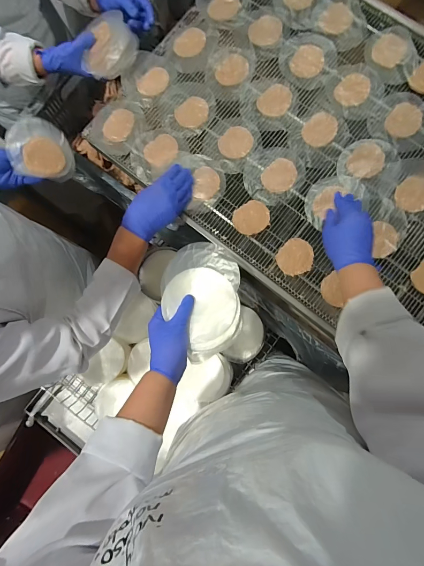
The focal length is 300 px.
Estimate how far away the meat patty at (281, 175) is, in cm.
60.0
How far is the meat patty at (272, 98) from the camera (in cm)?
62.1
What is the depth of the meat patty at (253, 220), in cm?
59.2
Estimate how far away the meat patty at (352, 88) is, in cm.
61.2
